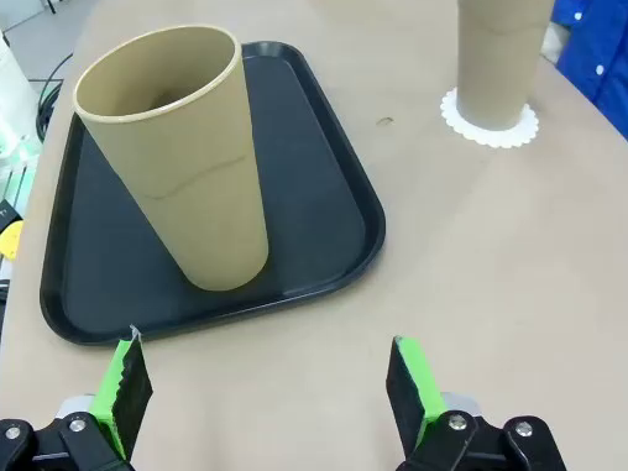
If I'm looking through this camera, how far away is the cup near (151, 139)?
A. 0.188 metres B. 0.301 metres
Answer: A.
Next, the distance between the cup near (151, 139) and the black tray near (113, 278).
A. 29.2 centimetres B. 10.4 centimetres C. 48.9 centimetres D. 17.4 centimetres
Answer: D.
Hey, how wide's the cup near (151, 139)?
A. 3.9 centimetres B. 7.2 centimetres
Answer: B.
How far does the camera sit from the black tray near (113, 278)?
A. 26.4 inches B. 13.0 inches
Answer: B.
